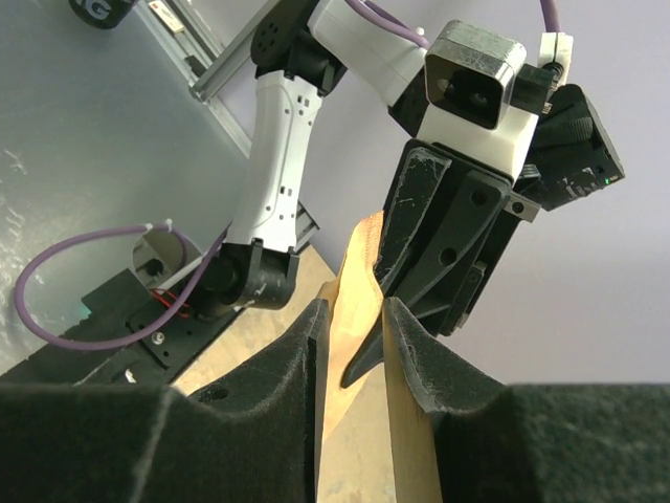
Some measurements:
Input: The spot at (357, 108): more than 100 cm from the lens or not? Answer yes or no.
Output: no
Input: The spot at (106, 321): more than 96 cm from the lens or not? Answer yes or no.
Output: no
Input: The spot at (120, 409): more than 7.1 cm from the lens or not? Answer yes or no.
Output: no
Input: The spot at (257, 293): more than 22 cm from the lens or not? Answer yes or no.
Output: yes
Input: The spot at (209, 309): more than 30 cm from the lens or not? Answer yes or no.
Output: yes
